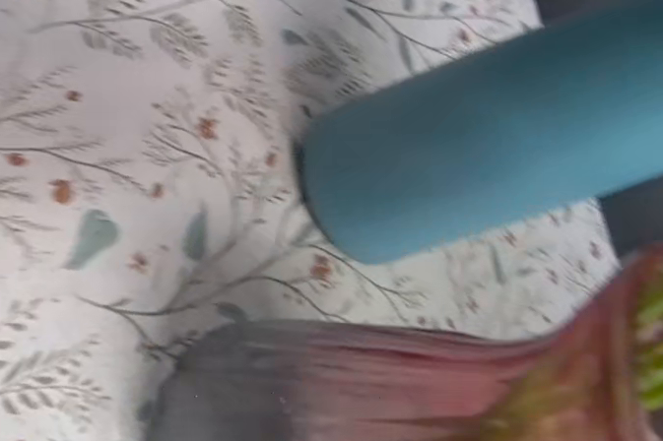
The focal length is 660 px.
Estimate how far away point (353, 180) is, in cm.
37.2
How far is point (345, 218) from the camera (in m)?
0.382
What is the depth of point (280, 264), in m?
0.382
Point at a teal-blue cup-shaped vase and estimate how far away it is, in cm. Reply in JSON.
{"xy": [621, 94], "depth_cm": 27.0}
